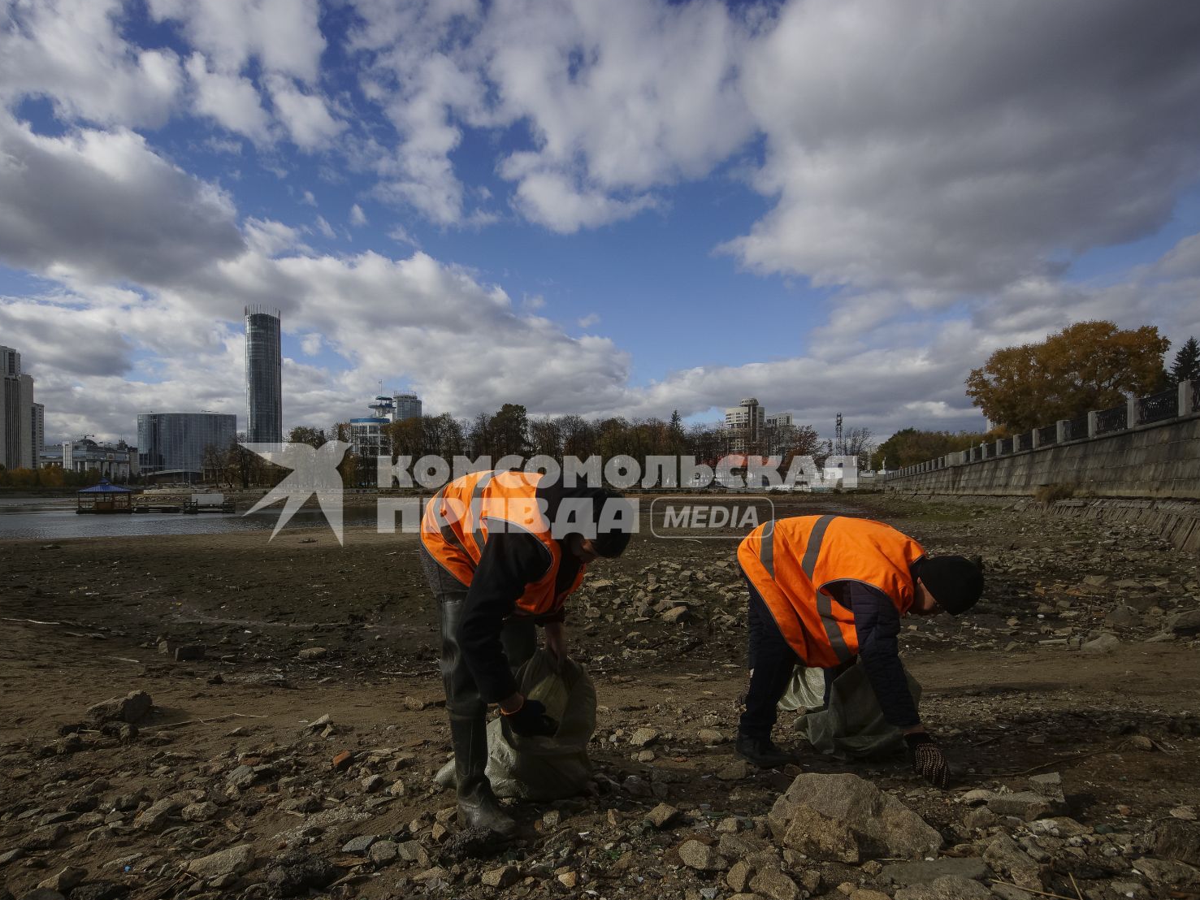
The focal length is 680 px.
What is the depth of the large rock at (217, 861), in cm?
242.2
